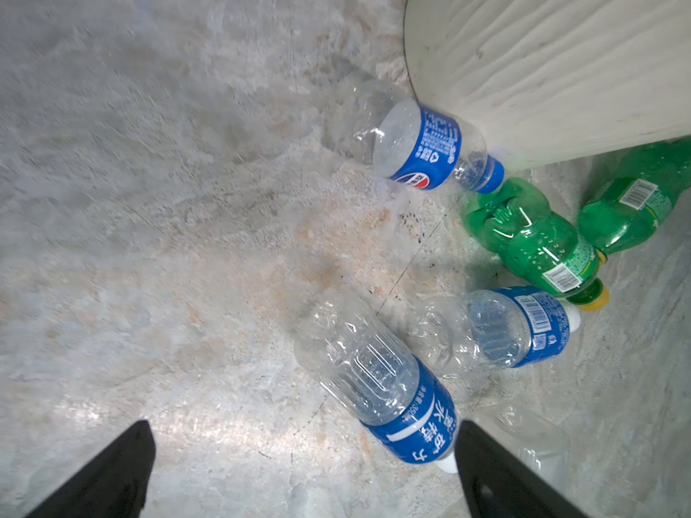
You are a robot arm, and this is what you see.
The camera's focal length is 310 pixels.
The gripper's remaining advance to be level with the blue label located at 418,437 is 7.7 cm.
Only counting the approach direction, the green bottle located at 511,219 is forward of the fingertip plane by 18.8 cm.
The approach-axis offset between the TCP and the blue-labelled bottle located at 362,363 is 9.6 cm.
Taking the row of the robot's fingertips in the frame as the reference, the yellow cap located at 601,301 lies above it.
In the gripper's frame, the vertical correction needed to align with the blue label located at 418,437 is 11.3 cm down.
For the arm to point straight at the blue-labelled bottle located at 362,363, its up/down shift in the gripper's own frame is 6.8 cm down.
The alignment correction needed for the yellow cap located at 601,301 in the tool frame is 29.2 cm to the right and 8.6 cm down.
